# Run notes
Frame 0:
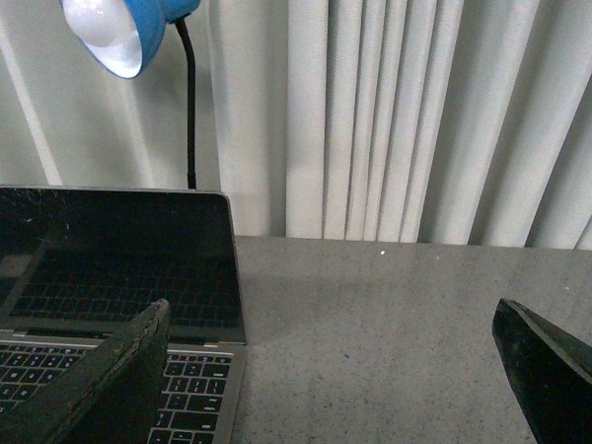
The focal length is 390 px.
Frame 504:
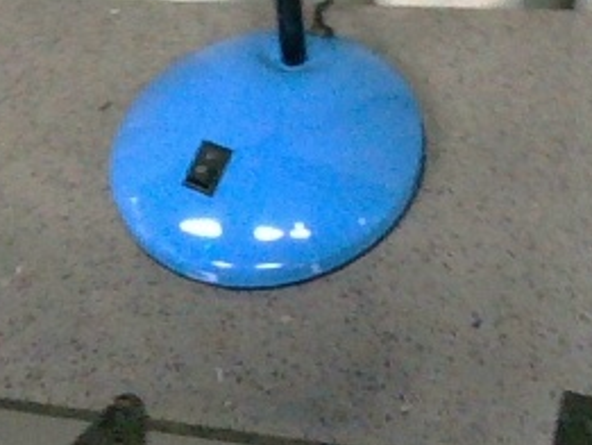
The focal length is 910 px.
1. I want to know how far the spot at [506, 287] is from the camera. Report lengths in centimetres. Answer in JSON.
{"estimate_cm": 35.3}
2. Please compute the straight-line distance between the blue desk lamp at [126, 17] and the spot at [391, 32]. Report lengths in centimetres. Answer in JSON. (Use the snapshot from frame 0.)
{"estimate_cm": 28.9}
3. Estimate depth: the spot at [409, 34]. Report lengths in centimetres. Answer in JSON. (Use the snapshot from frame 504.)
{"estimate_cm": 44.1}
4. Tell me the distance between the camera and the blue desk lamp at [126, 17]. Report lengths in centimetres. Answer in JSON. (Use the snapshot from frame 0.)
{"estimate_cm": 35.6}
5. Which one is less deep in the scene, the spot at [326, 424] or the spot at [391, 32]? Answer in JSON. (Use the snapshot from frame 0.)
{"estimate": "spot at [326, 424]"}
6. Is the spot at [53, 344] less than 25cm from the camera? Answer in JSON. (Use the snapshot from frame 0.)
{"estimate": false}
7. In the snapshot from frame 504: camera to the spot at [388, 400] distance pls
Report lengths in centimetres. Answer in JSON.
{"estimate_cm": 33.1}
